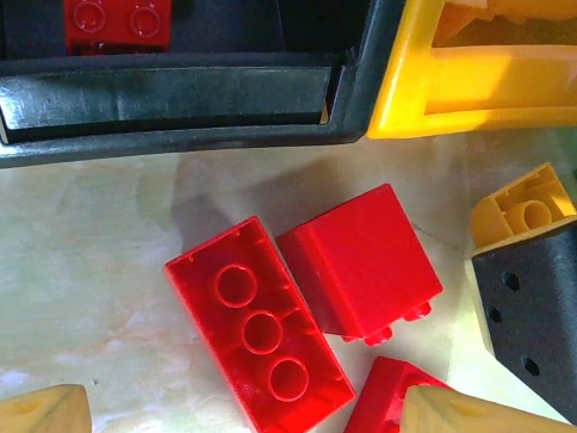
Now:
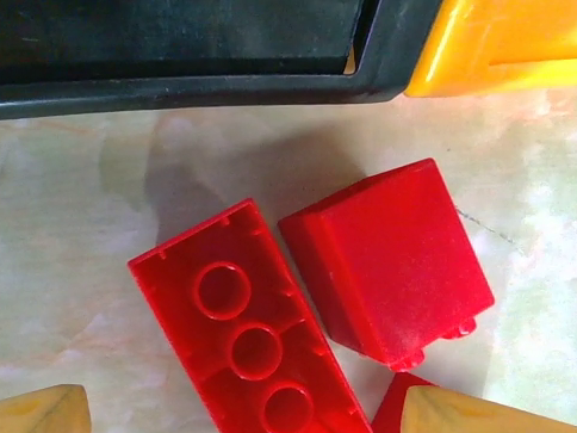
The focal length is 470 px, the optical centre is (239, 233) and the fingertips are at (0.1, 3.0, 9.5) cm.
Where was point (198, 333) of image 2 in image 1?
[218, 318]
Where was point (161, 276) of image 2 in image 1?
[189, 274]
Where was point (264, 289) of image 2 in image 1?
[266, 285]
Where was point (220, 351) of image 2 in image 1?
[235, 332]
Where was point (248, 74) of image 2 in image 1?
[251, 125]
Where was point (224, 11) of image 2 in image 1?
[234, 83]
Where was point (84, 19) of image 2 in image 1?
[136, 91]
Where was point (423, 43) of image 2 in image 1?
[375, 101]
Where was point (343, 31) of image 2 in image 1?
[318, 94]
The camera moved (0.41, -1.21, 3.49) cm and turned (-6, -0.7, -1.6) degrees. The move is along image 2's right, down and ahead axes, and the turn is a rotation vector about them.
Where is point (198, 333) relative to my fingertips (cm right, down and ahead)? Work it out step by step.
Same point in image 1: (218, 318)
Lens distortion: small
Corrected for the turn = (218, 318) rotated by (6, 0.7, 1.6) degrees = (222, 267)
Disparity in y = 267 - 333 = -66 px
Pixels from centre = 267 - 233 = 34 px
Depth = (focal length · move down - pixels from centre · move ahead) / disparity = (470 · (-1.21) - 34 · 3.49) / (-66) = (-568.7 - 118.66) / (-66) = -687.36 / (-66) = 10.4 cm
Right of the camera = (x - centre x) · depth / focal length = (198 - 239) · 10.4 / 470 = -0.9 cm
Down from the camera = (y - centre y) · depth / focal length = (333 - 233) · 10.4 / 470 = 2.2 cm
From the fingertips = (right, down, depth) - fingertips = (-0.9, 2.2, 10.4) - (0.1, 3.0, 9.5) = (-1.0, -0.8, 0.9) cm
Would the fingertips close on that exact spot? maybe
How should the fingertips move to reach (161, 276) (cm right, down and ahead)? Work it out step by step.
Same point in image 1: (189, 274)
Lens distortion: small
Corrected for the turn = (189, 274) rotated by (6, 0.7, 1.6) degrees = (195, 223)
Disparity in y = 223 - 276 = -53 px
Pixels from centre = 223 - 233 = -10 px
Depth = (focal length · move down - pixels from centre · move ahead) / disparity = (470 · (-1.21) - (-10) · 3.49) / (-53) = (-568.7 - (-34.9)) / (-53) = -533.8 / (-53) = 10.1 cm
Right of the camera = (x - centre x) · depth / focal length = (161 - 239) · 10.1 / 470 = -1.7 cm
Down from the camera = (y - centre y) · depth / focal length = (276 - 233) · 10.1 / 470 = 0.9 cm
From the fingertips = (right, down, depth) - fingertips = (-1.7, 0.9, 10.1) - (0.1, 3.0, 9.5) = (-1.8, -2.1, 0.6) cm
Would the fingertips close on that exact spot? maybe
